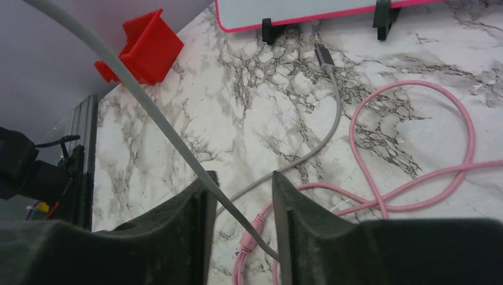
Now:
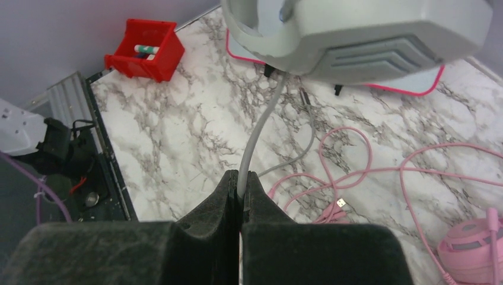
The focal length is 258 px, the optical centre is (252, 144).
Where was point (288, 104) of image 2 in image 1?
[299, 74]
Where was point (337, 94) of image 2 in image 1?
[383, 39]
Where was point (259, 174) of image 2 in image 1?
[244, 189]
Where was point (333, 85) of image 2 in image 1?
[374, 29]
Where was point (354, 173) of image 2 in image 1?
[432, 176]
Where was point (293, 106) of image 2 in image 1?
[307, 75]
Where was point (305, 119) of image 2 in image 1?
[326, 89]
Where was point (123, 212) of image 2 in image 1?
hidden
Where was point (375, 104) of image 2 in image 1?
[469, 35]
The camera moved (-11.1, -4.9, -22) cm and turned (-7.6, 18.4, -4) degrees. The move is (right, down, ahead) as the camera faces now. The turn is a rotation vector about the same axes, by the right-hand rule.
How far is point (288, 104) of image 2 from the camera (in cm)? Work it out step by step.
Same point in image 1: (299, 74)
Lens distortion: small
Corrected for the turn = (299, 74) rotated by (7.6, -18.4, 4) degrees = (222, 37)
Shift in y = 37 - 104 = -67 px
Pixels from centre = 37 - 144 = -107 px
Depth = (focal length × move down - pixels from centre × move ahead) / shift = (258 × (-4.9) - (-107) × (-22)) / (-67) = (-1264.2 - 2354) / (-67) = -3618.2 / (-67) = 54.0 cm
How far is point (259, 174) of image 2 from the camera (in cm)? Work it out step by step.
Same point in image 1: (244, 189)
Lens distortion: small
Corrected for the turn = (244, 189) rotated by (7.6, -18.4, 4) degrees = (156, 152)
Shift in x = 156 - 259 = -103 px
Pixels from centre = 156 - 252 = -96 px
Depth = (focal length × move right - pixels from centre × move ahead) / shift = (258 × (-11.1) - (-96) × (-22)) / (-103) = (-2863.8 - 2112) / (-103) = -4975.8 / (-103) = 48.3 cm
